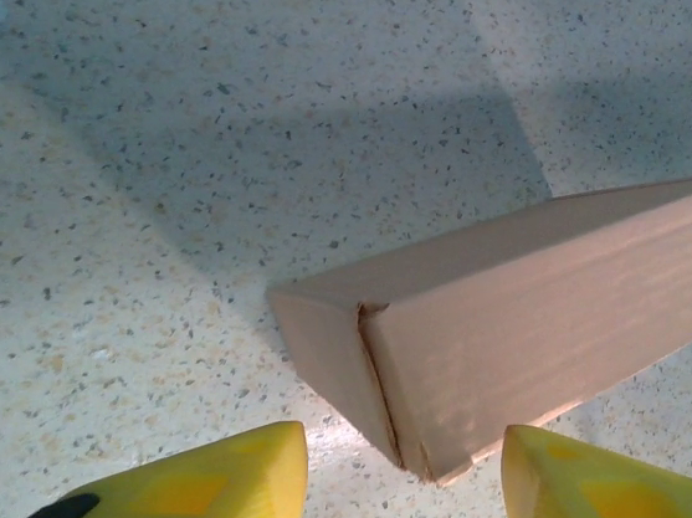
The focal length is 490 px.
Operator: The cardboard box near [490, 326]: nearer than 20 millimeters to the end effector's fingertips? (Y/N)
Robot: N.
